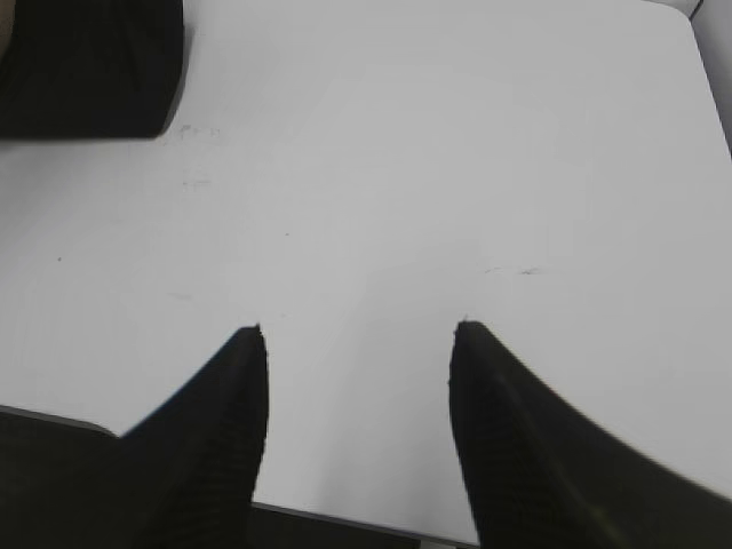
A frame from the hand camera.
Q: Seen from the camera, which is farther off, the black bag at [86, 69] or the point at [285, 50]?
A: point at [285, 50]
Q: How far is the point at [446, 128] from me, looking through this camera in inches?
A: 17.9
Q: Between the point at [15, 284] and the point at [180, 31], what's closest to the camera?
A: point at [15, 284]
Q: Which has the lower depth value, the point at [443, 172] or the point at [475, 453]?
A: point at [475, 453]
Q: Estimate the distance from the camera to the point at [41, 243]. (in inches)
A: 14.8
